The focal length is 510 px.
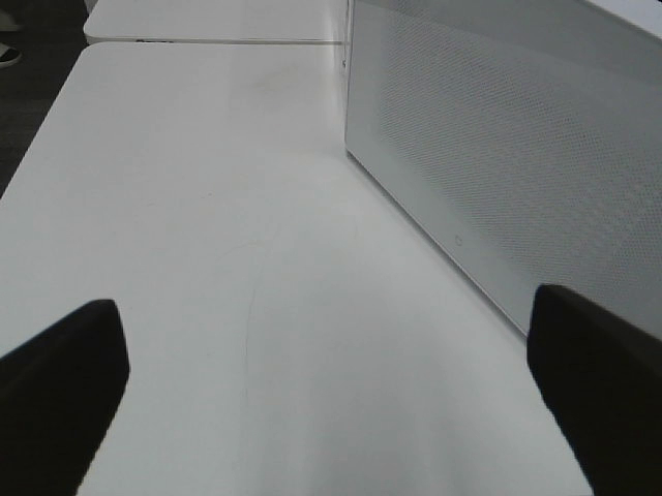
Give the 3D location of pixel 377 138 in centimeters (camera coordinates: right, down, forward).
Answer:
(4.5, -8.1, 47.7)

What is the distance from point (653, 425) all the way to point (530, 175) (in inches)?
10.49

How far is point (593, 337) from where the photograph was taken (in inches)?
3.82

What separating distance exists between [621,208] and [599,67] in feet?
0.251

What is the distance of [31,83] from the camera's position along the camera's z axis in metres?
1.824

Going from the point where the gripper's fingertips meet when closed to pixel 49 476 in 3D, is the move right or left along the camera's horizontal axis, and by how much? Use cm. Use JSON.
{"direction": "left", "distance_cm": 4.9}

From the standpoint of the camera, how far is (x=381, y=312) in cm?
41.6

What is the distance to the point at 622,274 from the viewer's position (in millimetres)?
296

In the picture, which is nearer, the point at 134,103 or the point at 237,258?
the point at 237,258

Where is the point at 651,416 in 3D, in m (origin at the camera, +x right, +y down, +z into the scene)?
(0.051, 0.031, 0.082)

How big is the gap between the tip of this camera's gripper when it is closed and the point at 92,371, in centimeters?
5.1

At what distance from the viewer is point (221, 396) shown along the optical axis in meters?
0.367

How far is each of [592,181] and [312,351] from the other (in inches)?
8.89

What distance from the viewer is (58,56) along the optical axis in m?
1.943

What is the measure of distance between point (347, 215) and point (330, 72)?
24.9 centimetres

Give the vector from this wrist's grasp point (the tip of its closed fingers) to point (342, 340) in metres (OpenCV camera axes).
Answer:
(0.011, 0.058, 0.278)

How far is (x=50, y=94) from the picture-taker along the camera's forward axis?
1.776 m

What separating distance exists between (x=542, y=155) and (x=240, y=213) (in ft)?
0.913

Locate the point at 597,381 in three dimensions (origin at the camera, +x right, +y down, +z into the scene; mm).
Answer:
(50, 29, 97)

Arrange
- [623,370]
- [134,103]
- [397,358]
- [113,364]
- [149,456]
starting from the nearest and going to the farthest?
[623,370] < [113,364] < [149,456] < [397,358] < [134,103]

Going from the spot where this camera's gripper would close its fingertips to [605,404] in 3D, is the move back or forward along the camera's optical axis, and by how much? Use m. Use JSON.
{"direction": "back", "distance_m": 0.026}

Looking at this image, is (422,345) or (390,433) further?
(422,345)

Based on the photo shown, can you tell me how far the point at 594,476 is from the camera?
3.92 inches

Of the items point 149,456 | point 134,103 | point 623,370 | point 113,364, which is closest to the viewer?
point 623,370

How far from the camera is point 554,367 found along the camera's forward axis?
11.2 cm

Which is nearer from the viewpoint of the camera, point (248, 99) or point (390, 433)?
point (390, 433)

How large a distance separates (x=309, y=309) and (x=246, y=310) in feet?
0.168
